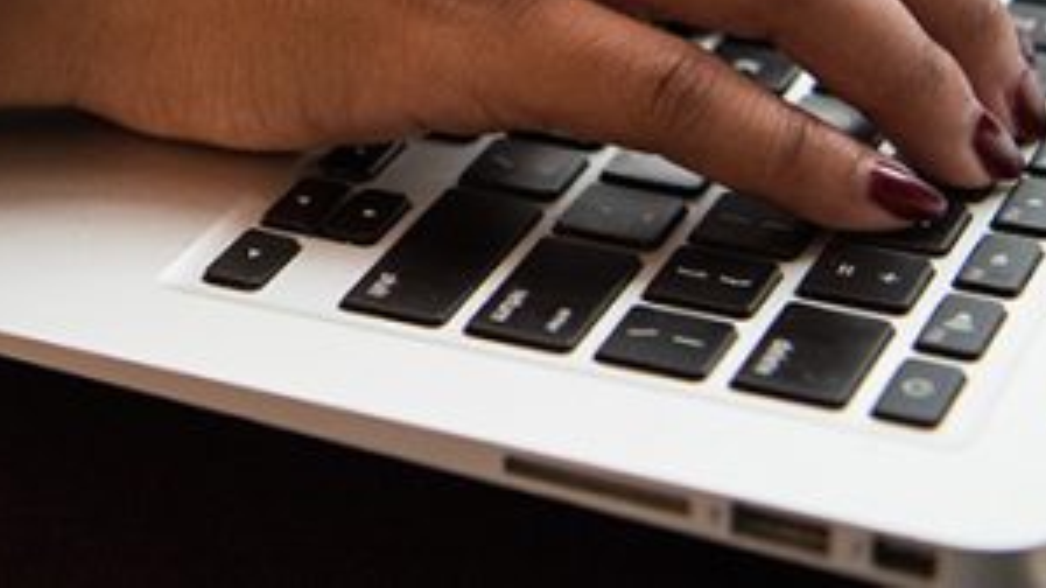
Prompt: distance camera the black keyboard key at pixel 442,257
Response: 24.8 inches

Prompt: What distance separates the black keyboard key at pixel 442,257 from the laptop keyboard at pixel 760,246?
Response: 2.0 inches

